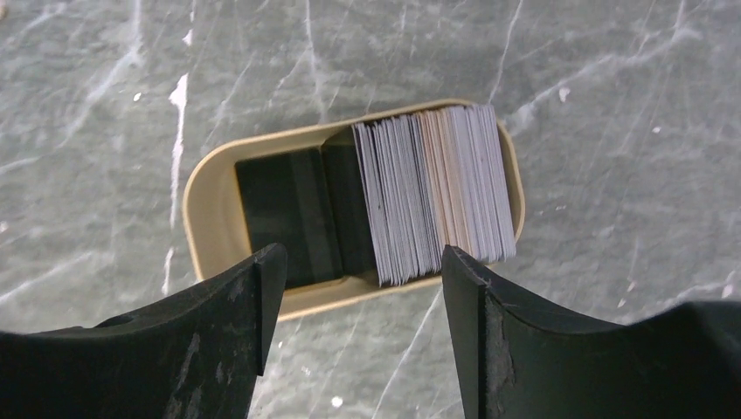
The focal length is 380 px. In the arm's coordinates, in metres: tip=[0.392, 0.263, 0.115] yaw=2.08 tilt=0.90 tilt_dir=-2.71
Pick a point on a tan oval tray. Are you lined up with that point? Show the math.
Tan oval tray: pixel (214, 222)
Spot straight below the gripper: (356, 243)
Offset right in the image ~ -0.083 m
Offset up in the image ~ 0.012 m
Image right, in the arm's axes = (cos(yaw), sin(yaw)) = (cos(2.08), sin(2.08)) = (-0.487, 0.873)
Image up, in the arm's axes = (-sin(yaw), cos(yaw)) = (-0.873, -0.487)
Move = offset right * image right + offset up * image up = -0.083 * (-0.487, 0.873) + 0.012 * (-0.873, -0.487) = (0.030, -0.078) m
Target = tip + move = (0.392, 0.263) + (0.030, -0.078) = (0.422, 0.185) m
Length of the move = sqrt(0.030**2 + (-0.078)**2) = 0.084 m
Lined up (within 0.02 m)? 0.084 >= 0.02, so no
